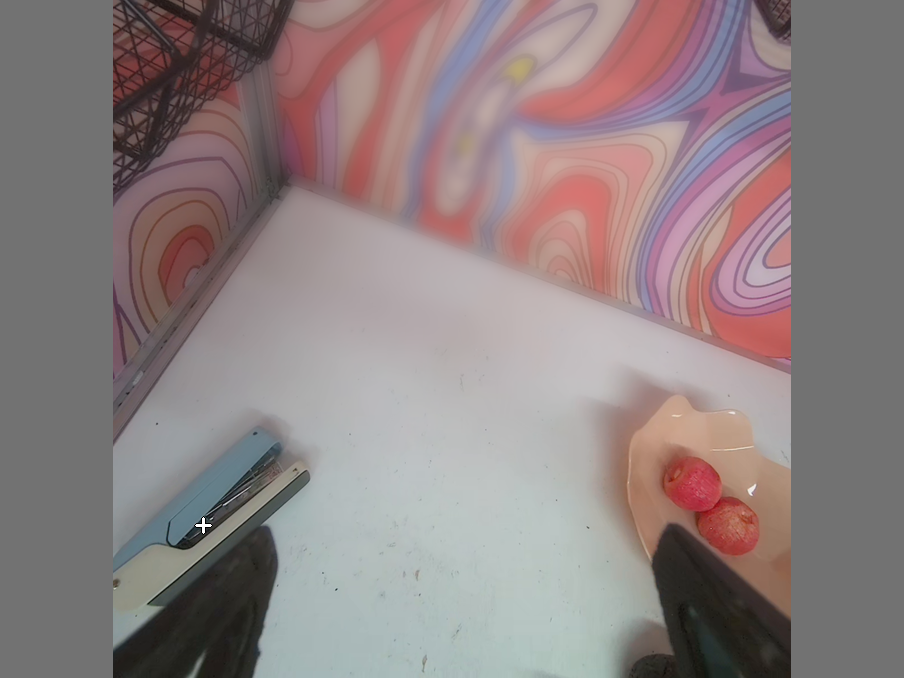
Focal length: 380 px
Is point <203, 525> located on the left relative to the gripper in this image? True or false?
True.
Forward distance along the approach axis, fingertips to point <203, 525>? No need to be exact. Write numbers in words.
One hundred fifty-six millimetres.
